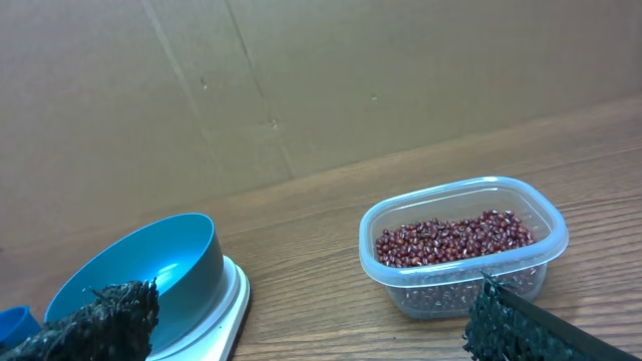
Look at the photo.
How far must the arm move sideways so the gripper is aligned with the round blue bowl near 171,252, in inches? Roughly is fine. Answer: left: 7 in
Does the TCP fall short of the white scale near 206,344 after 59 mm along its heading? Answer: yes
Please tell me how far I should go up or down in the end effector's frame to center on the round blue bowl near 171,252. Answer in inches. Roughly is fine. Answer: down: 7 in
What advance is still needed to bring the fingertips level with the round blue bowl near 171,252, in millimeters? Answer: 258 mm
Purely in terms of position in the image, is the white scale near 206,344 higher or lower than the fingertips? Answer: lower
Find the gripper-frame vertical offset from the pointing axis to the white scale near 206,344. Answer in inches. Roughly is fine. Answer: down: 8 in
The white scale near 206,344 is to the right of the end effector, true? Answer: no
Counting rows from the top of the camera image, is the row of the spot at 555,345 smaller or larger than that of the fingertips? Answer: larger
